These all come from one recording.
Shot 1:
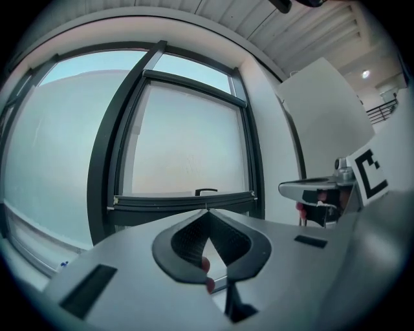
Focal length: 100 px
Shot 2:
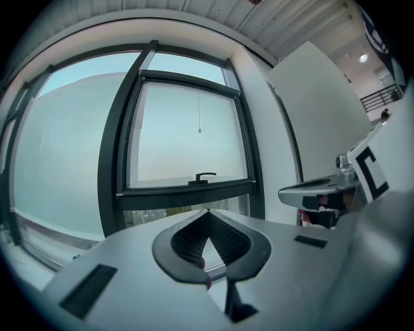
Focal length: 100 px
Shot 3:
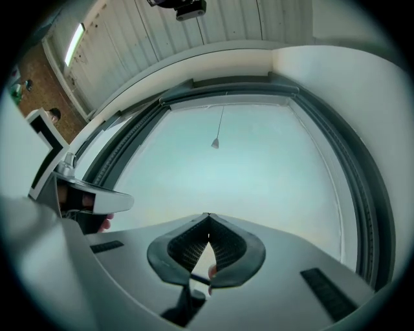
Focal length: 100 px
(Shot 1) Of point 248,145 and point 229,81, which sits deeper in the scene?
Point 229,81.
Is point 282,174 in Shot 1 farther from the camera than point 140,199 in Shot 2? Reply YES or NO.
YES.
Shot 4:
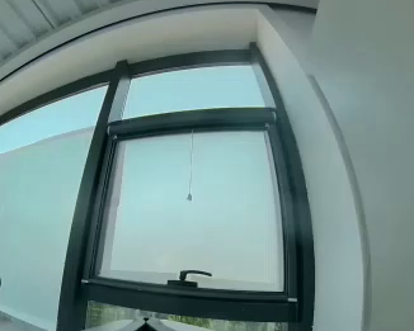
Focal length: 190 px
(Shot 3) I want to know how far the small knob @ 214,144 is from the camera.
12.7 inches.
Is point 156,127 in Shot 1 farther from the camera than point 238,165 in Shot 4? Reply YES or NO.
NO.
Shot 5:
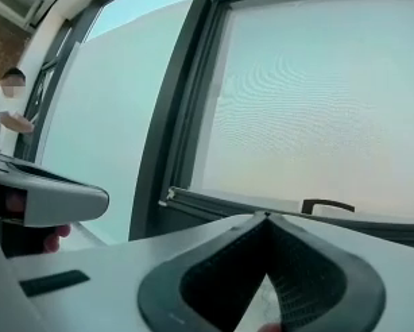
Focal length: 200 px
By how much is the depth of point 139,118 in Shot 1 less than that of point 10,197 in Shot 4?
15.7 inches.
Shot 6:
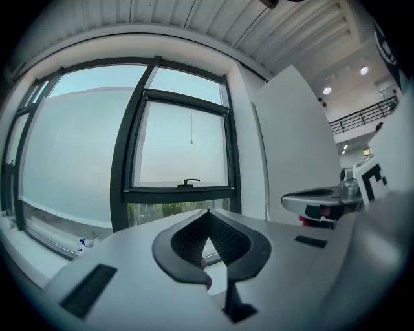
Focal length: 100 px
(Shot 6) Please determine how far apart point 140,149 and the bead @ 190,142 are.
16.3 inches.
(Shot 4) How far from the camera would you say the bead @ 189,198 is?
33.5 inches.
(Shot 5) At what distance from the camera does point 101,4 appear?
65.3 inches.
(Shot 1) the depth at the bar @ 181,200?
17.3 inches.
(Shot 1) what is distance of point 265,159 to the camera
25.6 inches.
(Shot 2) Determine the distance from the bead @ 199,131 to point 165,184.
16.1 inches.
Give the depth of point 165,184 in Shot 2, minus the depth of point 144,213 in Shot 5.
-5.1 inches.
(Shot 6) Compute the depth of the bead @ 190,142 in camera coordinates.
32.9 inches.
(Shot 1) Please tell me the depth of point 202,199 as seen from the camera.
19.4 inches.
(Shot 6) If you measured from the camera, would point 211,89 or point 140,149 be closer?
Point 140,149.
